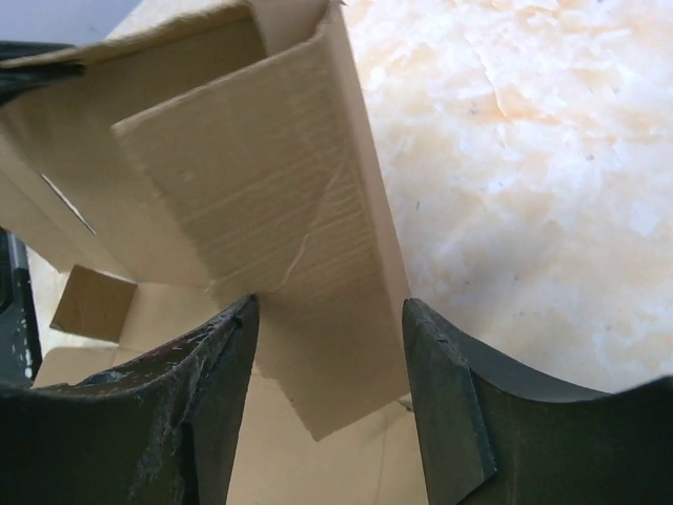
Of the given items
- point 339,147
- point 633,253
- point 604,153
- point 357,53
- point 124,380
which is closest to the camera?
point 124,380

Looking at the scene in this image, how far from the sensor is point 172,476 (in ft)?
0.240

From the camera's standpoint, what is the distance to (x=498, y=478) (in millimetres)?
68

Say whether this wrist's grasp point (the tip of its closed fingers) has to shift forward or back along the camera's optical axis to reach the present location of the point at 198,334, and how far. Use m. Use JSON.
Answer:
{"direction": "back", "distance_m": 0.044}

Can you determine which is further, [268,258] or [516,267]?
[516,267]

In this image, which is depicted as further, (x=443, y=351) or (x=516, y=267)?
(x=516, y=267)

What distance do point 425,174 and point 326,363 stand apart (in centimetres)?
17.7

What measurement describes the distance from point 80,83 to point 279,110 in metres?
0.134

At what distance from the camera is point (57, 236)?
297 millimetres

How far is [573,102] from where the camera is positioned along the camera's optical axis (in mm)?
273

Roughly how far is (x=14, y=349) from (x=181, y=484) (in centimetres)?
45.3

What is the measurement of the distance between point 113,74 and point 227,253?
0.116m

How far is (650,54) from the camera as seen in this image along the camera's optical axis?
0.264 metres

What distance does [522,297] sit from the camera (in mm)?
242

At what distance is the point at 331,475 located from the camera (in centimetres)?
24.5

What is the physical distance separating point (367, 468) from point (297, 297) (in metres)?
0.142

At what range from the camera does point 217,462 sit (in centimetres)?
10.0

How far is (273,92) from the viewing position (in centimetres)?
11.3

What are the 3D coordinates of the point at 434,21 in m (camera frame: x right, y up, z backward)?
(0.085, 0.202, -0.352)

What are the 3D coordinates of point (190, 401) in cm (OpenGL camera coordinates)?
(-2.9, -2.9, -8.1)

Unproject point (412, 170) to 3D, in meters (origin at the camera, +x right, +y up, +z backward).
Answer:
(0.056, 0.063, -0.305)

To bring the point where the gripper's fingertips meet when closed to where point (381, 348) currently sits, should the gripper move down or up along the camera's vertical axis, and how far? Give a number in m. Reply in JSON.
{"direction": "down", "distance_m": 0.020}

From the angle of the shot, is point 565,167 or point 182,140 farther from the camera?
point 565,167

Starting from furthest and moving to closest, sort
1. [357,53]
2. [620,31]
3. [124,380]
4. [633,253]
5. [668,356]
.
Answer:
[357,53] > [620,31] > [633,253] > [668,356] > [124,380]

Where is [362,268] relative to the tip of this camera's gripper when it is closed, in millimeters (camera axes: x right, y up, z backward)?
(13, 15, -5)

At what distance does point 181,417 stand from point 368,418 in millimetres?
194

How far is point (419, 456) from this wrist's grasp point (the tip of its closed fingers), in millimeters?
134
